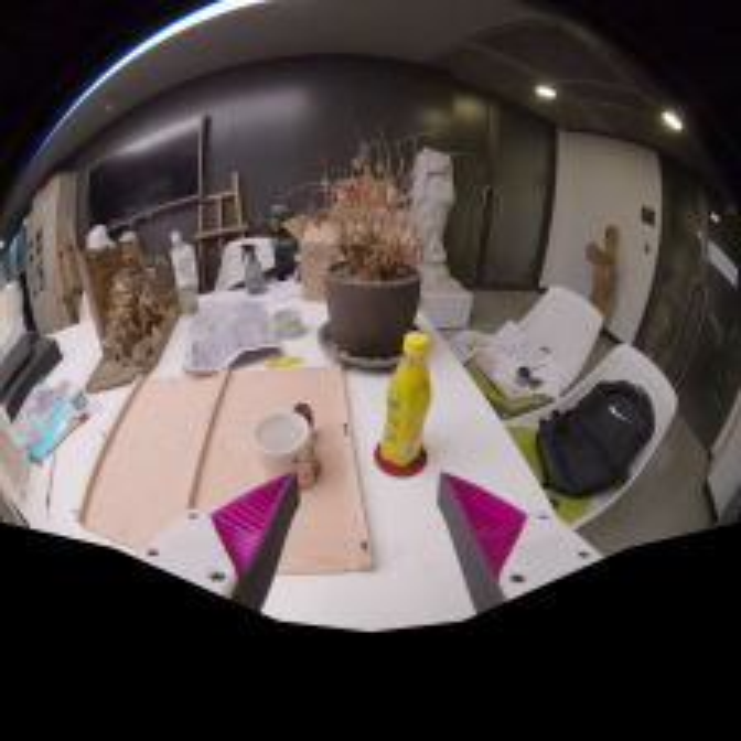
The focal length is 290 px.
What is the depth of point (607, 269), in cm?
217.3
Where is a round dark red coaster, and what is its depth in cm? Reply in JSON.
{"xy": [421, 461], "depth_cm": 46.6}
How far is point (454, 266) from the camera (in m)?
3.218
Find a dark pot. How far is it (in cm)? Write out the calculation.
Pixel: (365, 319)
Edge pixels: (327, 313), (413, 316)
Size in pixels = √((413 − 327)² + (316 − 313)²) = 86 px
Actual size ≈ 19.7 cm
Distance from the camera = focal length × actual size ÷ size in pixels = 290 × 19.7 ÷ 86 = 66.4 cm
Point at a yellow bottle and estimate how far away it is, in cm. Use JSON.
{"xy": [411, 395], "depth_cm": 36.8}
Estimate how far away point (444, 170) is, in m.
1.865
